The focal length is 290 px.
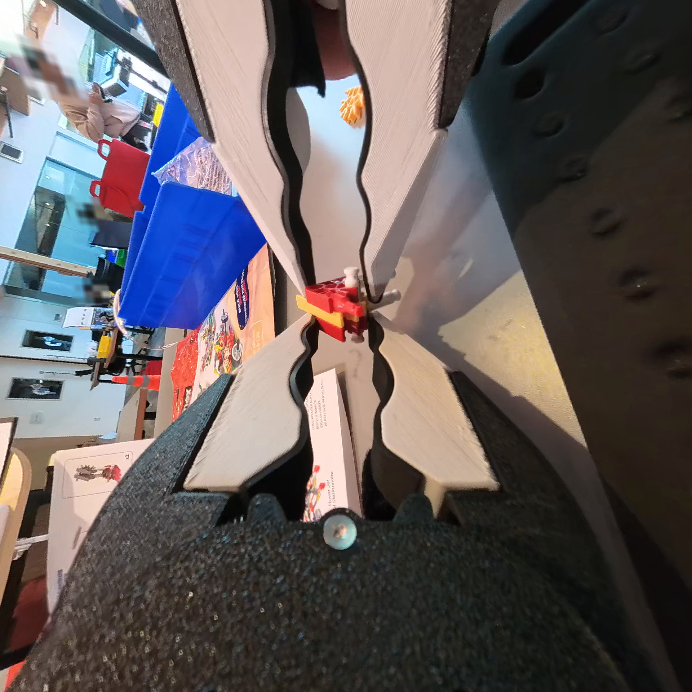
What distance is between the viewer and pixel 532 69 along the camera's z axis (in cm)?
10.9

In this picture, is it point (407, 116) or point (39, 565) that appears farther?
point (39, 565)

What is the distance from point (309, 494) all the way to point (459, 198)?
18.6 centimetres

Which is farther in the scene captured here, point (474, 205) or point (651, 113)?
point (474, 205)

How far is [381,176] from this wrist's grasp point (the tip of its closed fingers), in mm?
73

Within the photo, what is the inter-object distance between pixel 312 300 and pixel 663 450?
0.113m

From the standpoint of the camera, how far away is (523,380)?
0.112 m

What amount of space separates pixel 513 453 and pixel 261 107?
116 millimetres

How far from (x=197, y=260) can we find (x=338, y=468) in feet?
0.876

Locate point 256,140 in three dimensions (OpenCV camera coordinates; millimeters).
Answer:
(-28, -64, 90)

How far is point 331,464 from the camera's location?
17.0 cm

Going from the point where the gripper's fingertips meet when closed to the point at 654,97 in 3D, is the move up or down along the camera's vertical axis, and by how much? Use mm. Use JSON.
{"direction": "up", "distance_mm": 55}

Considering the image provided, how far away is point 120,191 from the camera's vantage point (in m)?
2.007

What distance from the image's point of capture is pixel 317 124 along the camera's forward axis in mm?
271

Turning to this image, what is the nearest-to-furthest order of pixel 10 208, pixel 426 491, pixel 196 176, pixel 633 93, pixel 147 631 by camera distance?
pixel 147 631 < pixel 426 491 < pixel 633 93 < pixel 196 176 < pixel 10 208

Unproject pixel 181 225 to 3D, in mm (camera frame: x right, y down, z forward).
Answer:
(-149, -110, 263)

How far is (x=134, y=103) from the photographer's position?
107.15 inches

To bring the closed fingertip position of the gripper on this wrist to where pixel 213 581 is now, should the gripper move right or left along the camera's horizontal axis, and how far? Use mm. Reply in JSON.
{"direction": "left", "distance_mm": 21}

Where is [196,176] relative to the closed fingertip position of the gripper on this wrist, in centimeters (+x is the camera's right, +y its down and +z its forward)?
(-18.1, -19.0, 19.9)

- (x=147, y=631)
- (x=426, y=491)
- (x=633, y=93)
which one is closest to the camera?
(x=147, y=631)

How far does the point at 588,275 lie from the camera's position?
0.087 m

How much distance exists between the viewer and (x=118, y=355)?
11.698 feet

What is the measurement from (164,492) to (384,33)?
4.61 inches

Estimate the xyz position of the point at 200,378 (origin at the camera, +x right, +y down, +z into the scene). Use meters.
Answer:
(-0.193, 0.043, 0.386)

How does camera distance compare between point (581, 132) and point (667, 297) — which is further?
point (581, 132)

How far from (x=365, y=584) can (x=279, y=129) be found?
4.77 inches

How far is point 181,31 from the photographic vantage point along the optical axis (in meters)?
0.078
